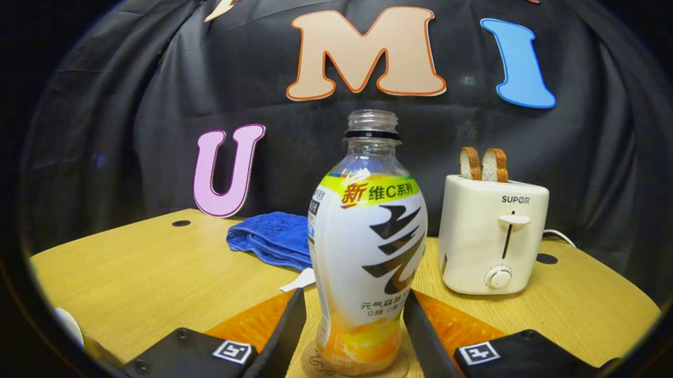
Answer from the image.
The camera sees pixel (298, 110) at a depth of 55 centimeters.
Of pixel (260, 243) and pixel (293, 37), the shallower in depth is pixel (260, 243).
The camera sees pixel (496, 131) at a depth of 39 centimeters.
The camera sees pixel (380, 91) at a depth of 47 centimeters.
The picture puts pixel (376, 316) at a depth of 10 centimeters.
Pixel (434, 206) appears at a camera distance of 48 centimeters.
